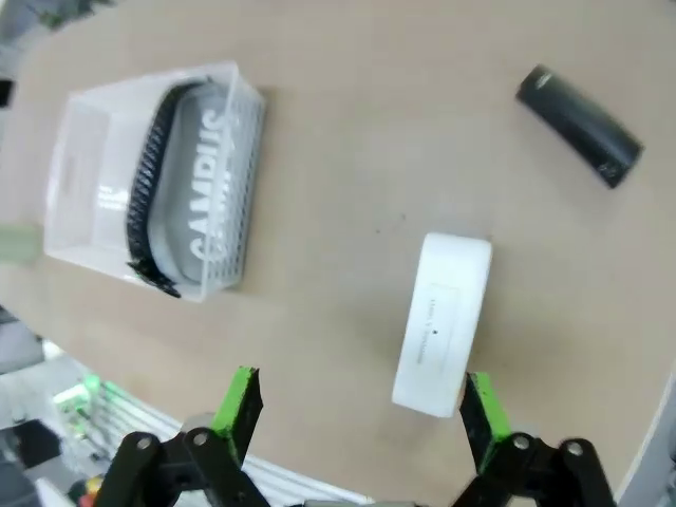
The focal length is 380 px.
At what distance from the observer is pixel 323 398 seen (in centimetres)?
36.3

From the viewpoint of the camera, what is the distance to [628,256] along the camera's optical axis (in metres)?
0.267

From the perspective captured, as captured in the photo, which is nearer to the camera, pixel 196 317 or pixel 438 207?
pixel 438 207

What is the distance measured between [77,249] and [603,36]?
0.655 m

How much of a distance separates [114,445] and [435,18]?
0.952 metres

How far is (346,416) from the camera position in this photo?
1.170 ft

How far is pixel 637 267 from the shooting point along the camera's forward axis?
264 millimetres

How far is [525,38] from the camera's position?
285 mm

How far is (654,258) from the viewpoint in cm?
25.8

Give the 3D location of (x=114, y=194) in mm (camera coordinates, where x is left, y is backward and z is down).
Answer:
(302, -449, -90)

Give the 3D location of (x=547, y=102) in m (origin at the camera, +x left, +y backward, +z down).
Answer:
(-0.167, -0.254, -0.126)

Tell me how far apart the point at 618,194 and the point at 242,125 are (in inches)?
13.73

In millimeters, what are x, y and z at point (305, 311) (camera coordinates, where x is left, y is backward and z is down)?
(31, -364, 48)

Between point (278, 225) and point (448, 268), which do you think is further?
point (278, 225)

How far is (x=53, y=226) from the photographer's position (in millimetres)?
399

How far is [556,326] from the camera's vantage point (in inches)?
11.47

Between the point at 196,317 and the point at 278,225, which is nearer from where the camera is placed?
the point at 278,225

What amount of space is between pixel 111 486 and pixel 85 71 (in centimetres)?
66.8

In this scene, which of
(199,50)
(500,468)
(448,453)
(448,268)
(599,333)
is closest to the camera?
(500,468)

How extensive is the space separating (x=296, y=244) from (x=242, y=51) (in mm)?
234

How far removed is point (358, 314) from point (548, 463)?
0.266 meters

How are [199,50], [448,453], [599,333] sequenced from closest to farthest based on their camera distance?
1. [599,333]
2. [448,453]
3. [199,50]

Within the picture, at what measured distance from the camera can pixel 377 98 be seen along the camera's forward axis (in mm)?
333
